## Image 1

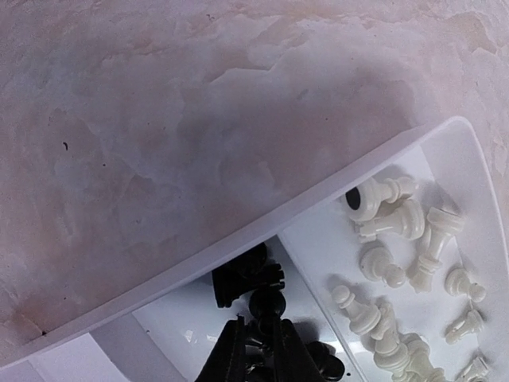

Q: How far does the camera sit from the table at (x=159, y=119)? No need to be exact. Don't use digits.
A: Eleven centimetres
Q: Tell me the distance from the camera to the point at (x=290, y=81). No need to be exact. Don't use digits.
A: Eleven centimetres
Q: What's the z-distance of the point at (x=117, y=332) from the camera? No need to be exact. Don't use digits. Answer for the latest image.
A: Ten centimetres
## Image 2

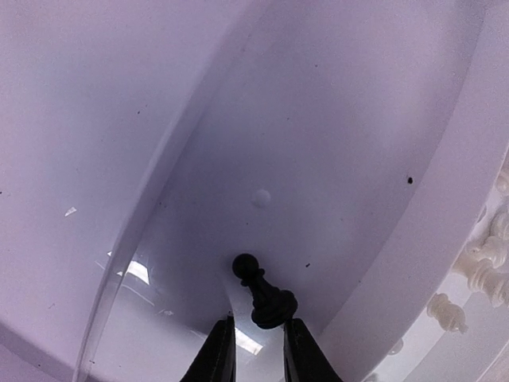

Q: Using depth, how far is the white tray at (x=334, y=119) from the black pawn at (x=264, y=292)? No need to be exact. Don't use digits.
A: Five centimetres
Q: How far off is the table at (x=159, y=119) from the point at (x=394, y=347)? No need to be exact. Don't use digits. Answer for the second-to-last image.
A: Fifteen centimetres
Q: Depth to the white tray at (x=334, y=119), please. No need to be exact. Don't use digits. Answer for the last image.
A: Seven centimetres
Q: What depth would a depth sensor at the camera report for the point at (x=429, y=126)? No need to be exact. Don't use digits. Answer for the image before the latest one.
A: Twelve centimetres
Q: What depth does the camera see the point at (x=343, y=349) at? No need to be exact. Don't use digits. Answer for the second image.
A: Nine centimetres
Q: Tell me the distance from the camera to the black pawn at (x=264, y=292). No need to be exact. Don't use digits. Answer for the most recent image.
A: Eight centimetres
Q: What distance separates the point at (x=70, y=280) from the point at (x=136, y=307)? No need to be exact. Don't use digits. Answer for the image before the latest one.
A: Four centimetres
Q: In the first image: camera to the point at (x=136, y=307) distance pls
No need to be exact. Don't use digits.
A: Eleven centimetres
